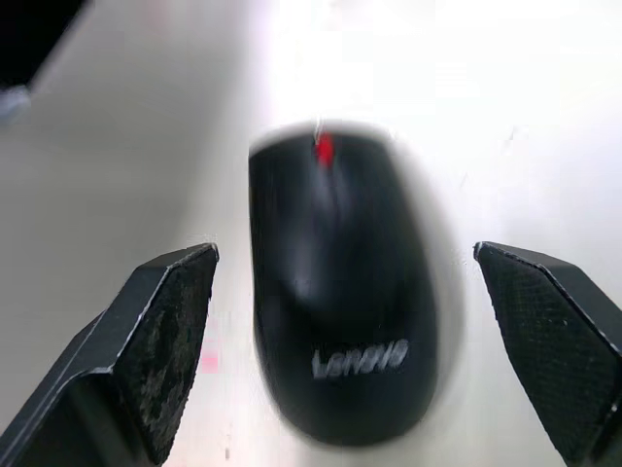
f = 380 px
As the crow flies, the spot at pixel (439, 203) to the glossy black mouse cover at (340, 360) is 89 millimeters.
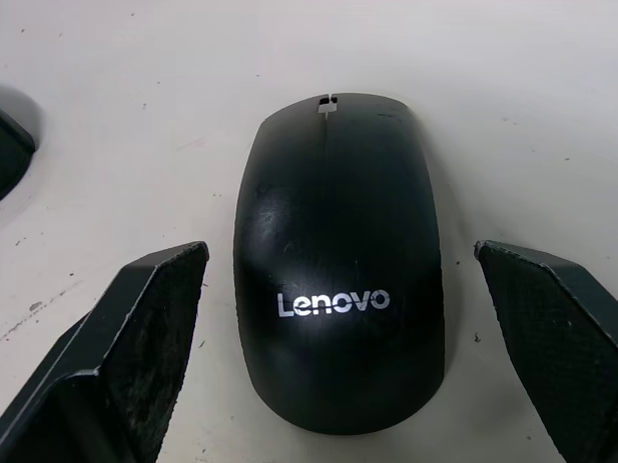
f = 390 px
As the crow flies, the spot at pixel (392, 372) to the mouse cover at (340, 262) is 27 millimeters.
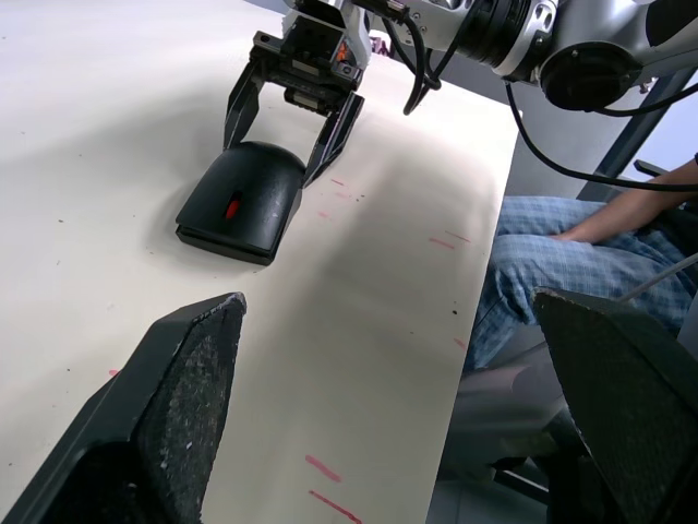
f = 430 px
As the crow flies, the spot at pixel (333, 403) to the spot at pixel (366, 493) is 41 millimeters.
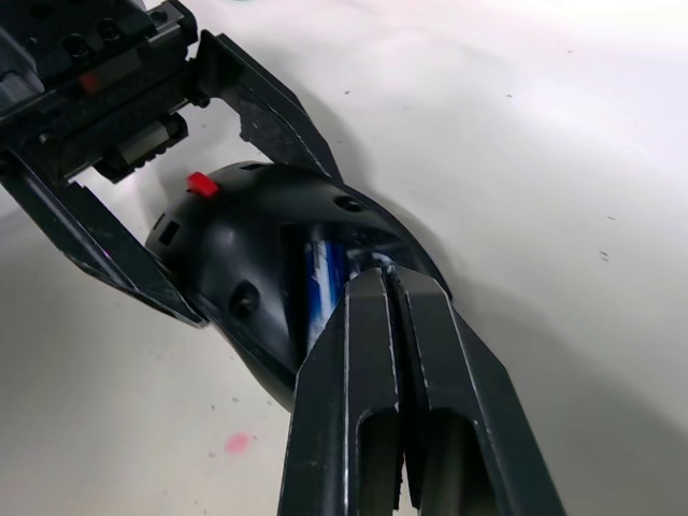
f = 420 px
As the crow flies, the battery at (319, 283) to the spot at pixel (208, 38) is 93 millimeters.
